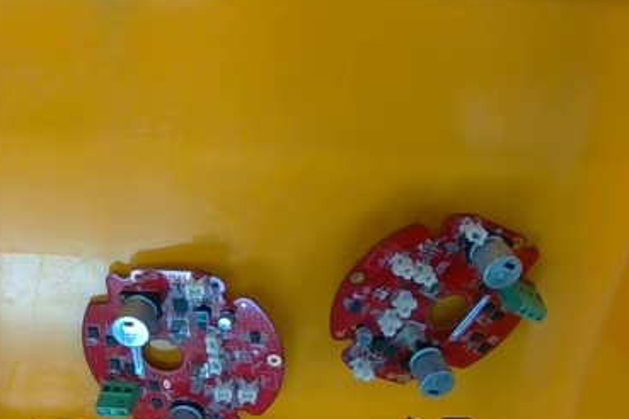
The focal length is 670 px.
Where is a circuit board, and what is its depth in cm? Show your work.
Pixel: (147, 344)
Edges: (84, 328), (282, 375)
Apparent span = sqrt((282 - 84)^2 + (375 - 328)^2) = 204 px
Physical span: about 8.9 cm
Distance = focal length * physical span / apparent span = 670 * 8.9 / 204 = 29.2 cm
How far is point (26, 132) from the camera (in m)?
0.262
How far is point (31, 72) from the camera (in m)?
0.252
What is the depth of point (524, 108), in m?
0.261
